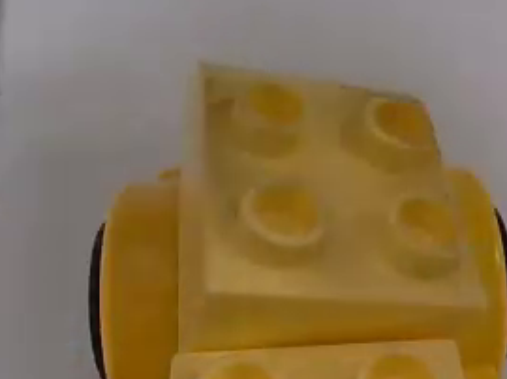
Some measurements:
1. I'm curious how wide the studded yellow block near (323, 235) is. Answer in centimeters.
about 3 cm
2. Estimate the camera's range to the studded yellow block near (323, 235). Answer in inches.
about 3 in
